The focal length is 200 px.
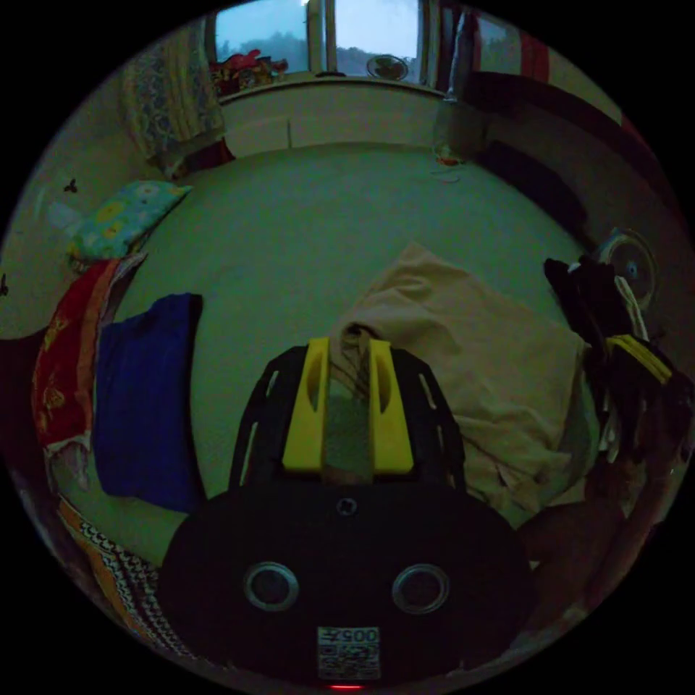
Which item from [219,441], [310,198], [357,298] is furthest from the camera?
[310,198]

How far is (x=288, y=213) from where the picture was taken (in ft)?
1.980

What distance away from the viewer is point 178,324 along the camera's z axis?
0.374 m

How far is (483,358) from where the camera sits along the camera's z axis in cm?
38.1

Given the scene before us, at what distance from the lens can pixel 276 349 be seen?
0.393 metres

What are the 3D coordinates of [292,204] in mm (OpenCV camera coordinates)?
(-221, -567, 635)

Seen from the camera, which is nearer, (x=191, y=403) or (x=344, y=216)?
(x=191, y=403)

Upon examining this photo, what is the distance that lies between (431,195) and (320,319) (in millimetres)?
818

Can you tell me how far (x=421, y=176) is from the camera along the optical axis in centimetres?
83.5

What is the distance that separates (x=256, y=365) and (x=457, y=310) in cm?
45.2

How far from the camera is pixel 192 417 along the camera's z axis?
1.093 feet

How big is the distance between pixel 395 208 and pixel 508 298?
0.505m

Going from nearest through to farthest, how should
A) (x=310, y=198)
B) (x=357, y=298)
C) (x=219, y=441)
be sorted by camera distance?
1. (x=219, y=441)
2. (x=357, y=298)
3. (x=310, y=198)

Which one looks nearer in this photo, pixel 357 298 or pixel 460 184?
pixel 357 298

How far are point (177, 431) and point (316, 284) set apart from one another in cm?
43.8

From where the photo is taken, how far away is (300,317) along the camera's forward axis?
42.3 centimetres

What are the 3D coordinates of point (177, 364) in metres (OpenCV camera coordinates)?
(-0.367, 0.022, 0.339)

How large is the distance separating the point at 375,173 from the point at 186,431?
128.3cm

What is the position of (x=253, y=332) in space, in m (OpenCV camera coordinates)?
(-0.207, -0.046, 0.408)

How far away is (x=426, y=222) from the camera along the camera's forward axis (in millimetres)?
594

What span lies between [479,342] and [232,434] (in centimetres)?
53.9

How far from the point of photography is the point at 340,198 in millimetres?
655
